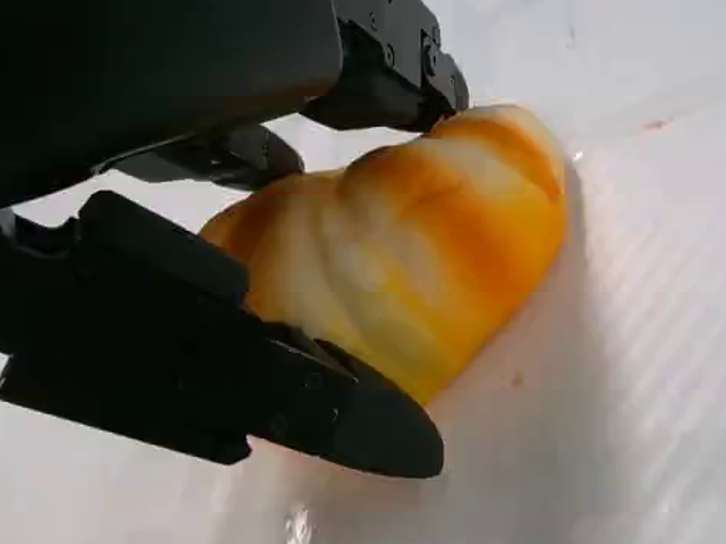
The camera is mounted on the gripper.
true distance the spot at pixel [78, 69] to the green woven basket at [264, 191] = Not in this picture
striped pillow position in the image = Not in this picture
the bread at [414, 243] range from camera = 124 mm
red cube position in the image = No red cube visible
